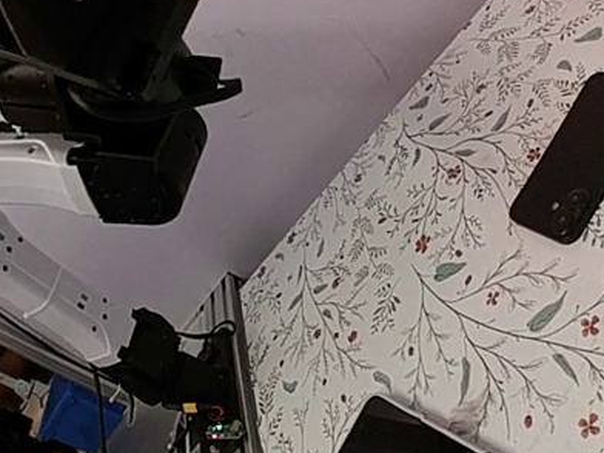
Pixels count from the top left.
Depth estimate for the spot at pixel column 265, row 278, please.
I'd say 26.7 inches.
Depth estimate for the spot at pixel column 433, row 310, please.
That's 15.9 inches.
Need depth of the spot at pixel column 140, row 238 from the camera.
29.1 inches.
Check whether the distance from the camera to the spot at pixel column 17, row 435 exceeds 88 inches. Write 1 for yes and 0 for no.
1
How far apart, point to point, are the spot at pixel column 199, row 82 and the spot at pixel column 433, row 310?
They're about 9.8 inches apart.
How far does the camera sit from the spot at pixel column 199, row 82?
About 11.4 inches.
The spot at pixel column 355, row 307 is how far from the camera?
Looks like 19.3 inches.
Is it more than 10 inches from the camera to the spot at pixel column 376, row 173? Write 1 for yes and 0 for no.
1
